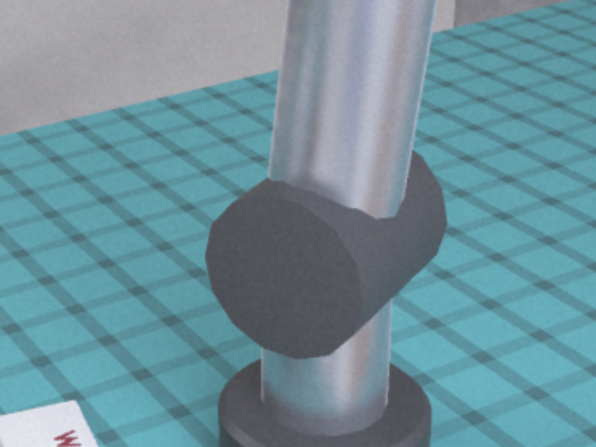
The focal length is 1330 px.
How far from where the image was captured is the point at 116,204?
1.00 meters

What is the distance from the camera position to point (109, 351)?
818 millimetres

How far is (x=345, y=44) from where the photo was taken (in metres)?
0.59

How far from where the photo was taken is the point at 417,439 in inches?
27.15

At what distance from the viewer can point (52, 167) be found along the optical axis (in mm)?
1065

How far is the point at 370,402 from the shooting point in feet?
2.26
